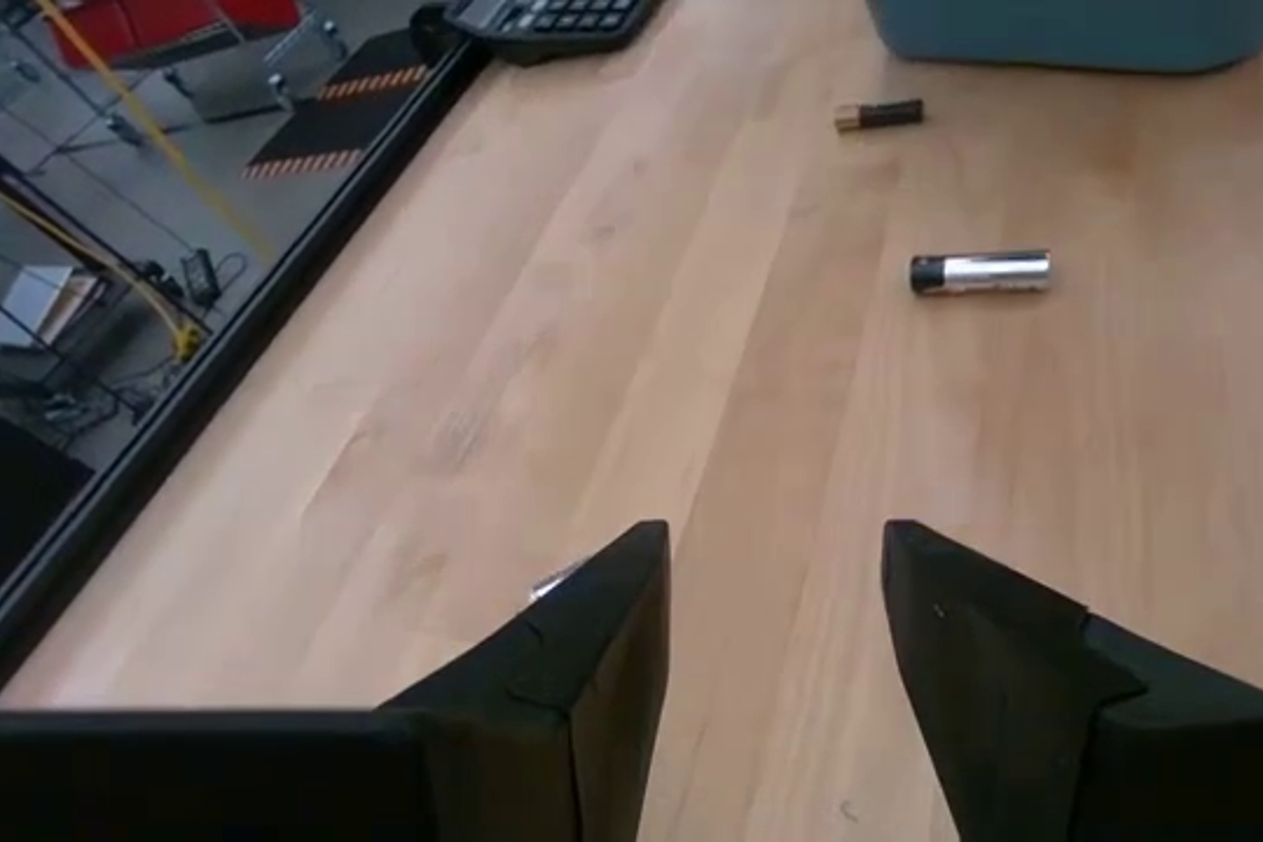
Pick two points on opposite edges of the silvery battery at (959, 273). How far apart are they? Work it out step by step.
True size: about 4.9 cm
Endpoints: (910, 275), (1050, 270)
Size in pixels = sqrt((1050 - 910)^2 + (275 - 270)^2) = 140 px
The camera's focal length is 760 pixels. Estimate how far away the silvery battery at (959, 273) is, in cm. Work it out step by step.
Depth = focal length * true size / size in pixels = 760 * 4.9 / 140 = 26.6 cm
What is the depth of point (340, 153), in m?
2.932
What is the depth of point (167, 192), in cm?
331.4
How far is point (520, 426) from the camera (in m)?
0.323
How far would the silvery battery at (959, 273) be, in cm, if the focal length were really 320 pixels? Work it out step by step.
Depth = focal length * true size / size in pixels = 320 * 4.9 / 140 = 11.2 cm
